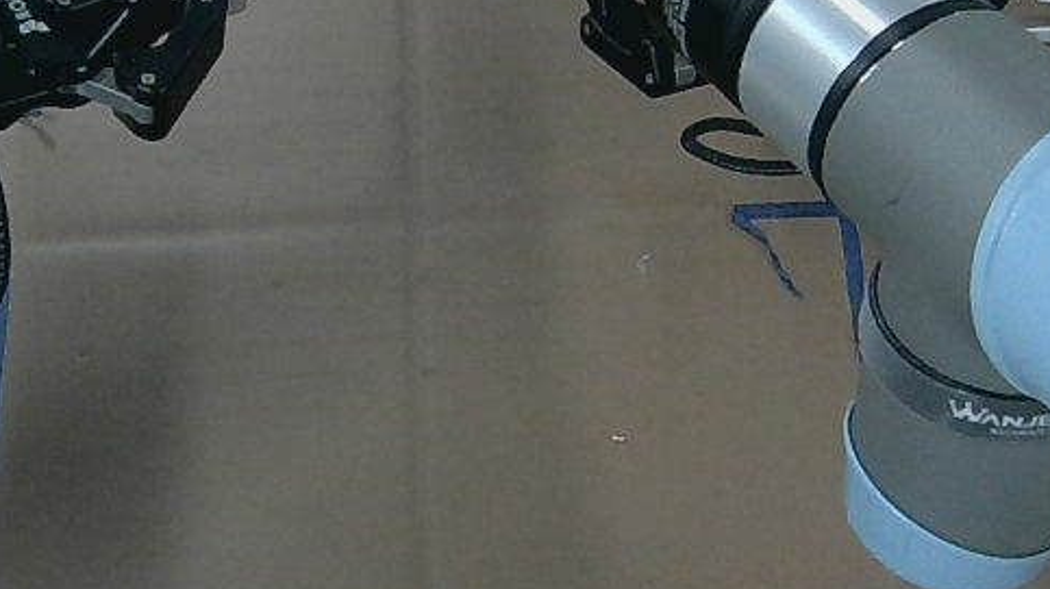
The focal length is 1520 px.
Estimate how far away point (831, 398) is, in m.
0.827
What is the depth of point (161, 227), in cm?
89.5
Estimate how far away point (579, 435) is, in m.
0.831
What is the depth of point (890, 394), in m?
0.478
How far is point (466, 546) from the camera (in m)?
0.804
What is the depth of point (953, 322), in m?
0.433
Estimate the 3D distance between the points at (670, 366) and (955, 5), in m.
0.413
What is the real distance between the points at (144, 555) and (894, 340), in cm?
46.9
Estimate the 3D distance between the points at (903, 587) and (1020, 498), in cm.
33.1
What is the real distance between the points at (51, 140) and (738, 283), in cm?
41.6
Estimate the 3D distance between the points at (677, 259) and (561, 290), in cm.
6.8
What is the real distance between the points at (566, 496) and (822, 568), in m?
0.138
